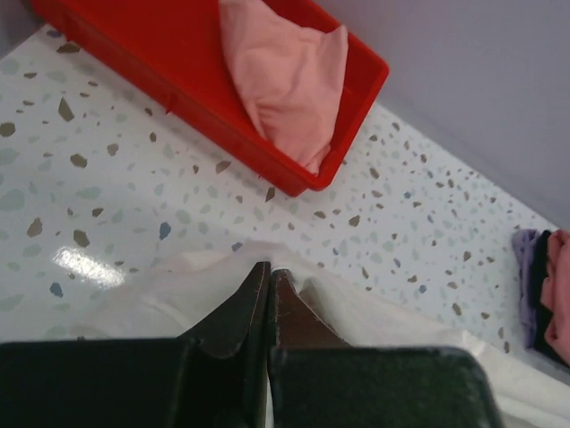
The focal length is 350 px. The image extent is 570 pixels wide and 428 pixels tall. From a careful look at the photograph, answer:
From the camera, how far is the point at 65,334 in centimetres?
33.4

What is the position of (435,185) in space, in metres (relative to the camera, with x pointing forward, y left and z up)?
(0.623, -0.270, 0.052)

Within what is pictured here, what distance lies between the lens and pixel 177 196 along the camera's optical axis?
0.426 meters

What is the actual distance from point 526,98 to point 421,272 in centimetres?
34.1

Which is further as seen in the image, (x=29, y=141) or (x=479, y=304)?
(x=479, y=304)

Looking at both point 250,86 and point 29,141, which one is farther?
point 250,86

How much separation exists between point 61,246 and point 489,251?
653mm

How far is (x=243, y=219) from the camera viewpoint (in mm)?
451

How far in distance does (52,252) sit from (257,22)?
371mm

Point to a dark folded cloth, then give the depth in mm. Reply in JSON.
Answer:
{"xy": [534, 285], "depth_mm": 582}

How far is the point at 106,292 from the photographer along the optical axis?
0.359 m

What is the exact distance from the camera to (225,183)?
0.459 m

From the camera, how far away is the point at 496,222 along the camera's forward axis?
0.655 meters

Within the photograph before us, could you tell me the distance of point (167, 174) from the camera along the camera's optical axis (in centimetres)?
43.1

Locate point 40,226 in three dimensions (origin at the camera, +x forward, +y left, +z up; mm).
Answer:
(358, 250, -13)

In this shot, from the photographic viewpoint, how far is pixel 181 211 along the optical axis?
0.422 meters

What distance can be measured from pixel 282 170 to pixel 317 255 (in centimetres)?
12.9
